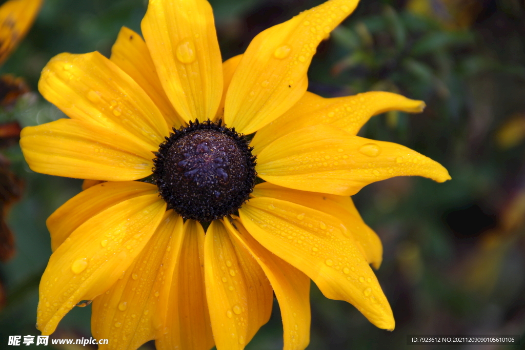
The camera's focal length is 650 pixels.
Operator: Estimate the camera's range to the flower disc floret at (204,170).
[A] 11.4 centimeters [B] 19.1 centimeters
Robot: [A] 11.4 centimeters
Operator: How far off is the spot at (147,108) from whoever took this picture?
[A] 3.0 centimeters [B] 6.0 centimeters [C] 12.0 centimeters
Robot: [C] 12.0 centimeters
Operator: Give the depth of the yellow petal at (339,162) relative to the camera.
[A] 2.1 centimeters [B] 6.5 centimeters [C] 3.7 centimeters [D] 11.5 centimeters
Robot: [D] 11.5 centimeters
